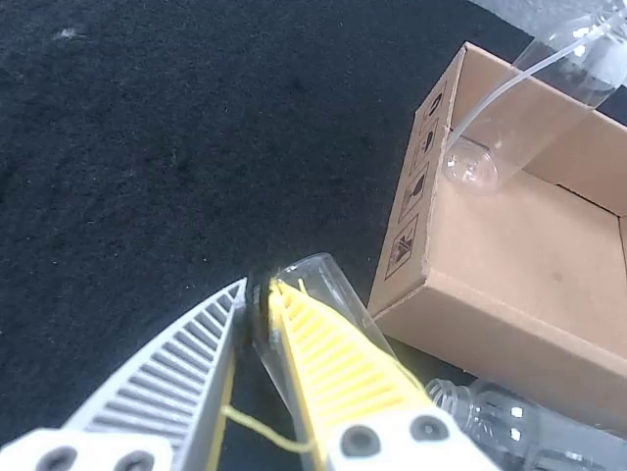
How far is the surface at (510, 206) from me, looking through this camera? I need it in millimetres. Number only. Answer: 273
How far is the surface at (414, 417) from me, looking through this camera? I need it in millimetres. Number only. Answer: 79
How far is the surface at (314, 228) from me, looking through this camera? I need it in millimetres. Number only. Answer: 221
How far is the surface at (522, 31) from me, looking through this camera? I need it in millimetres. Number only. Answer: 403
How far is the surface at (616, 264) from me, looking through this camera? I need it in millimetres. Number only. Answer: 275
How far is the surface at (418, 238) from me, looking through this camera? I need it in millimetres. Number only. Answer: 178
